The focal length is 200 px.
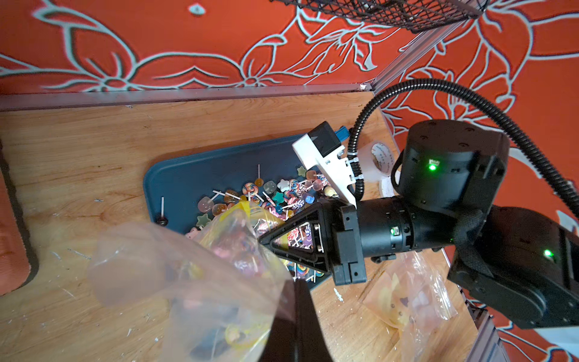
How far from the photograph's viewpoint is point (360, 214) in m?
0.208

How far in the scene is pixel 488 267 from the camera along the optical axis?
7.07 inches

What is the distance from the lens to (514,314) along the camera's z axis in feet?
0.567

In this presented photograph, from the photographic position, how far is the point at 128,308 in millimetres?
256

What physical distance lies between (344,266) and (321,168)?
0.313 ft

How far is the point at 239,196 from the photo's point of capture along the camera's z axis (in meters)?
0.354

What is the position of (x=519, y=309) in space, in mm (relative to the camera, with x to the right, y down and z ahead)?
(188, 105, 168)

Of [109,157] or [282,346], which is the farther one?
[109,157]

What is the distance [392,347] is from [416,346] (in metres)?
0.068

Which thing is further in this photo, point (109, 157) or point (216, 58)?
point (216, 58)

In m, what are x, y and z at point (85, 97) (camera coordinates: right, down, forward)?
(-0.320, -0.111, 0.311)

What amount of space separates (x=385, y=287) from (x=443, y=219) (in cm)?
31.9

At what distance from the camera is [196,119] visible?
0.364 m

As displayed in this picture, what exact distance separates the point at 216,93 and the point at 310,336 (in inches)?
17.23

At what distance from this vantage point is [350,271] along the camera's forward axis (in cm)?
19.0

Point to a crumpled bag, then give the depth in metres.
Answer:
[407,297], 0.452 metres

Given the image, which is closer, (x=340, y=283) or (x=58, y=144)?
(x=340, y=283)

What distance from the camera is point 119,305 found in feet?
0.829
